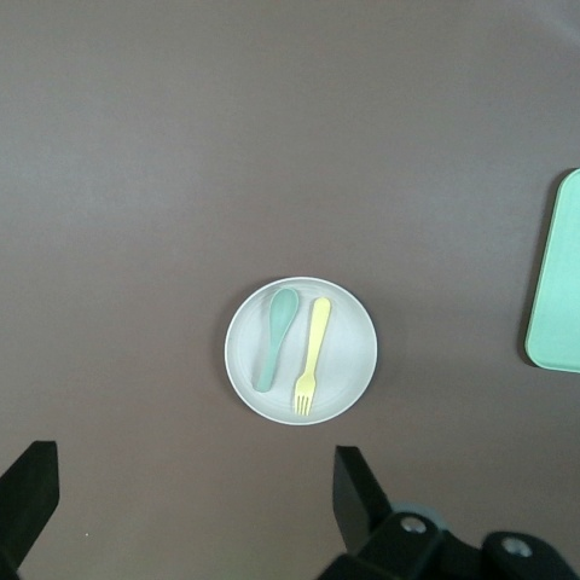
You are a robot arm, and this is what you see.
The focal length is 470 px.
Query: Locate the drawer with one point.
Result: not found
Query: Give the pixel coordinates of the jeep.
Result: no jeep visible
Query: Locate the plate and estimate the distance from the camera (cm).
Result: <354, 352>, 63.1 cm
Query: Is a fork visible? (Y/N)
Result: Y
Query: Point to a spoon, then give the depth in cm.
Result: <272, 338>, 62.8 cm
